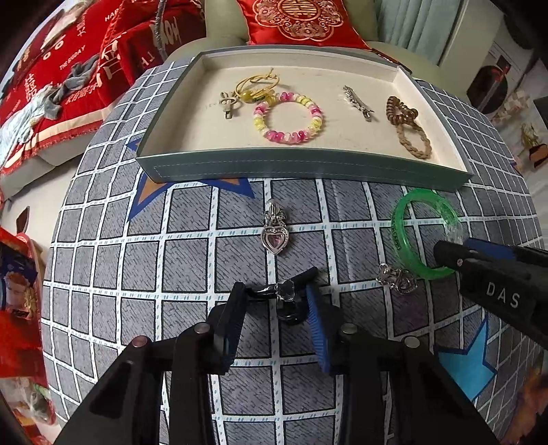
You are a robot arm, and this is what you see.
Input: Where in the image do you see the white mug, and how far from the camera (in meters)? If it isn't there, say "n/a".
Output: n/a
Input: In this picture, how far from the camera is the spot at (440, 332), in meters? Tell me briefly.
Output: It's 0.113 metres away.
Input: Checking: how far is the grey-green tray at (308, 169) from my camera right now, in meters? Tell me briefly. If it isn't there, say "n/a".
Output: 0.144 metres.
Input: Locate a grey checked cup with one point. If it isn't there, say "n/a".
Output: n/a
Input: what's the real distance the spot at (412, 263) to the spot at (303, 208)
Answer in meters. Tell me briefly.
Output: Looks like 0.087 metres.
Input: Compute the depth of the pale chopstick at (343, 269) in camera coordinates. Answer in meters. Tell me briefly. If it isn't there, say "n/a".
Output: n/a
